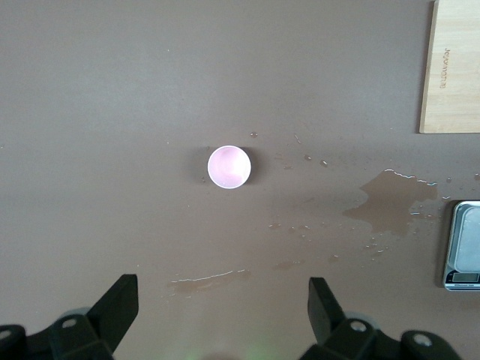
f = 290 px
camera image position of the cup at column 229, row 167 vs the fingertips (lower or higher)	higher
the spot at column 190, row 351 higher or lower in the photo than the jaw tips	lower
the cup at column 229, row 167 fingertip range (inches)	15
